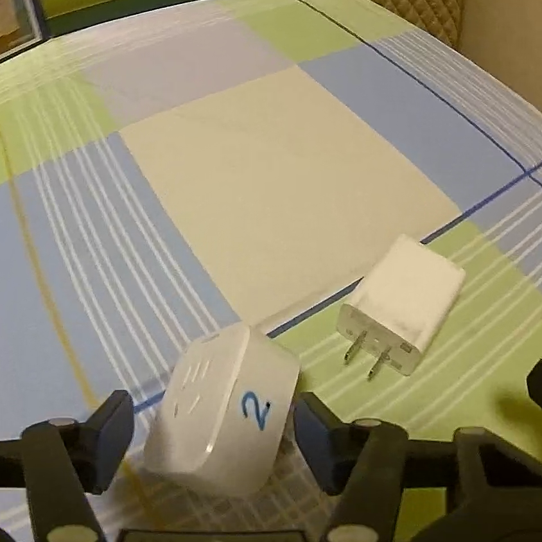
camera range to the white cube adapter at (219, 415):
14.2 centimetres
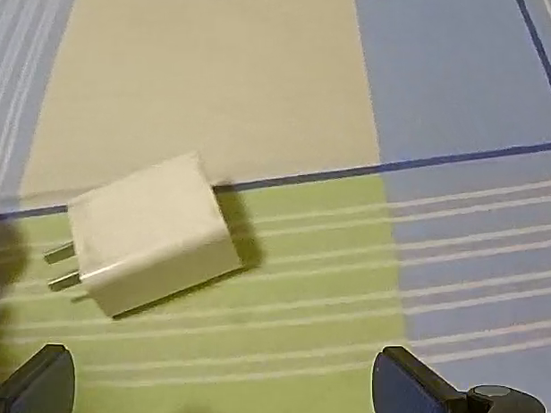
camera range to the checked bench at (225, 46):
29.8 centimetres
